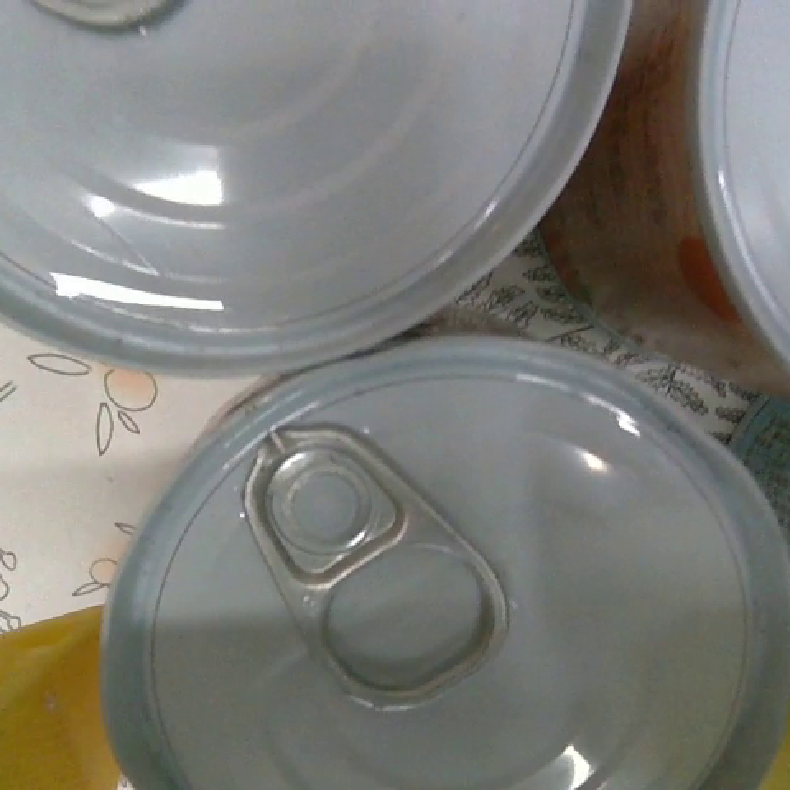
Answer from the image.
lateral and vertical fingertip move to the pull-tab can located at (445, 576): 0.00 meters to the right and 0.02 meters up
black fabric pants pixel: not visible
